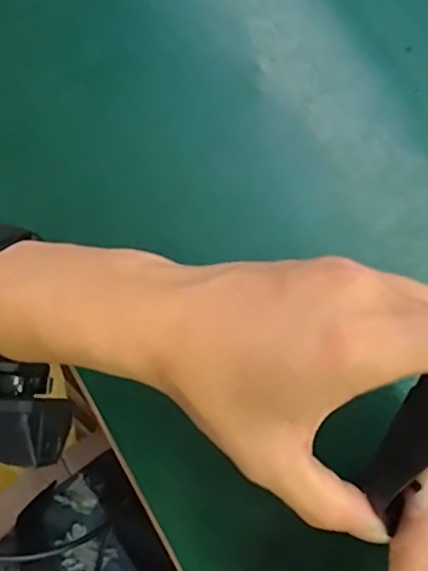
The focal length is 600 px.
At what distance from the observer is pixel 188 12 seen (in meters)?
0.377

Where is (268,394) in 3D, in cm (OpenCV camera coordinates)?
(1.9, 3.7, 19.9)

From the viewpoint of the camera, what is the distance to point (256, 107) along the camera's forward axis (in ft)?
1.182

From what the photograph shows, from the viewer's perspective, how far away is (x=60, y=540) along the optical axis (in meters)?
0.432

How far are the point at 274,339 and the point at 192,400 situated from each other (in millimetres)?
39

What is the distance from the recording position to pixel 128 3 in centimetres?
38.2

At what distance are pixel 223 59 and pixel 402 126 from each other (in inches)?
4.45

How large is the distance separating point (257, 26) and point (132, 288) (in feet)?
0.728

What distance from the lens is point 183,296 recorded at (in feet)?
0.719

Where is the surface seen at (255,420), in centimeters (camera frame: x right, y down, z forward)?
(1.5, 4.7, 20.3)

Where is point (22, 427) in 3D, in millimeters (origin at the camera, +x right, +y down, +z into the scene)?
(-74, 57, 241)

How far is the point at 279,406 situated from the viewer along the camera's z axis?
198mm

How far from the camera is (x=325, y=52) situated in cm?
36.5

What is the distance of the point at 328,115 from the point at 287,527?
0.236 meters

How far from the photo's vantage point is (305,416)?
19.8 cm

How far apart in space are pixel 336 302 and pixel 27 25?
1.011 feet

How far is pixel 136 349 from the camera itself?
0.701 feet
